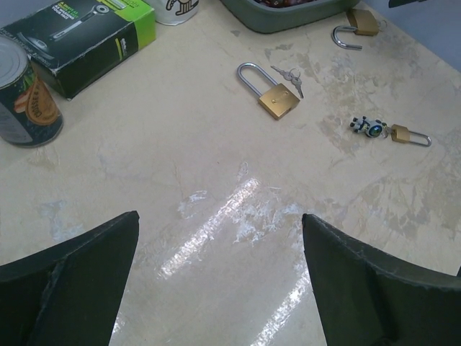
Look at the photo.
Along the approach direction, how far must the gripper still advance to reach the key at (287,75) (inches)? About 14.9in, forward only.
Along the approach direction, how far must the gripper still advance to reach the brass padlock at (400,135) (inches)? About 11.2in, forward only.
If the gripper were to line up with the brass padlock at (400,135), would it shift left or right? From what I can see, right.
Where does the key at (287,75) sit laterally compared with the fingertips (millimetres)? It's 102mm to the right.
